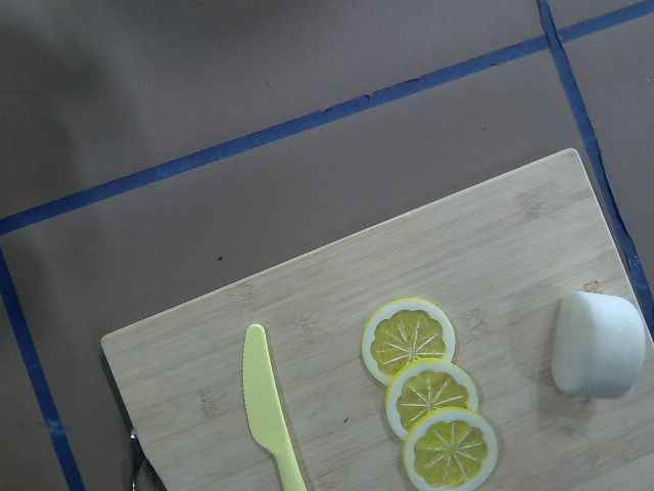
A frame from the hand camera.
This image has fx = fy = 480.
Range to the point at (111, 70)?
315 mm

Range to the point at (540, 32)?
325 mm

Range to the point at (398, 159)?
319 mm

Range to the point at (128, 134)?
314 mm

